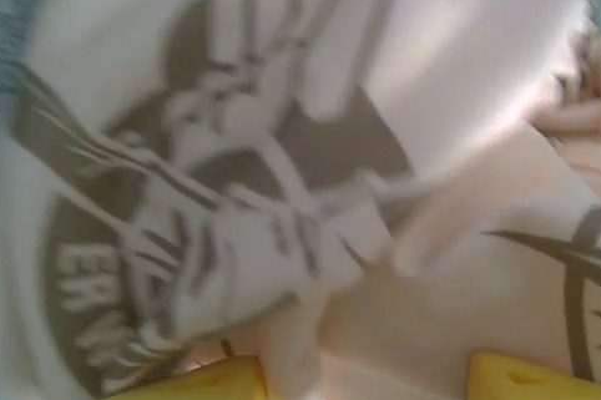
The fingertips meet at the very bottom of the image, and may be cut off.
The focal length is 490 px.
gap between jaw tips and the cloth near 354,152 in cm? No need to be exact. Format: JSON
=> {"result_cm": 4}
